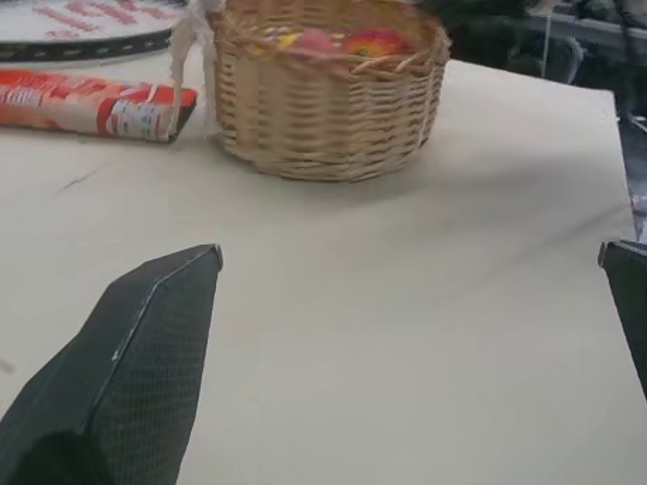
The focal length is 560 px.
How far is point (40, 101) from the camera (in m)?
0.445
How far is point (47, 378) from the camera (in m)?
0.062
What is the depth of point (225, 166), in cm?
42.8
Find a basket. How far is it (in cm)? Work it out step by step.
Position in the image: (300, 113)
Endpoints: (216, 79), (442, 79)
Size in pixels = 442 - 216 = 226 px
Physical size ≈ 16.9 cm
Distance from the camera = focal length · physical size / size in pixels = 560 · 16.9 / 226 = 41.9 cm
